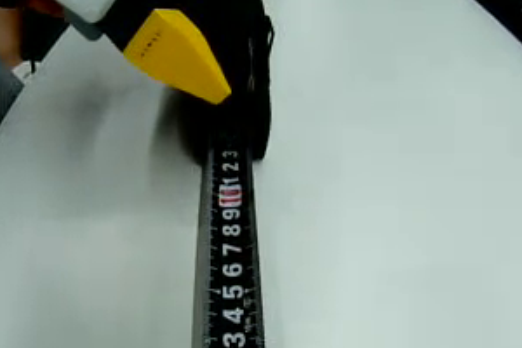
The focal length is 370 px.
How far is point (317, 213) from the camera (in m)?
0.184
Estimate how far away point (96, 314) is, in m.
0.159
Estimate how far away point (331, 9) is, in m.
0.320
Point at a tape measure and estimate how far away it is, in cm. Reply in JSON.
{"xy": [234, 345], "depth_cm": 11.8}
